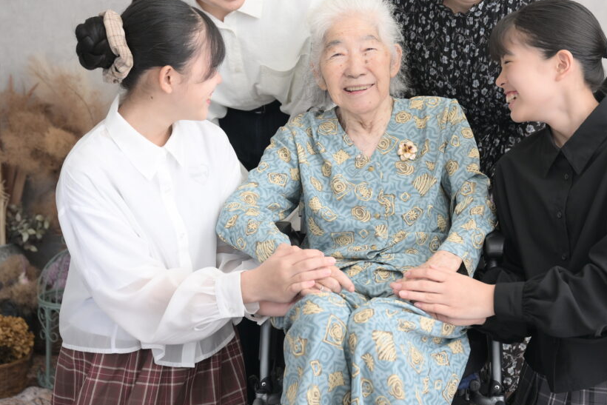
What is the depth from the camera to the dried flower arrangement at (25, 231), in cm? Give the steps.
Edges: (7, 210), (49, 227)
Physical size across the line of sight ≈ 14.5 cm
Size in pixels = √((49 − 7)² + (227 − 210)²) = 45 px
Focal length ≈ 1310 px
Distance = focal length × physical size ÷ size in pixels = 1310 × 14.5 ÷ 45 = 422.1 cm
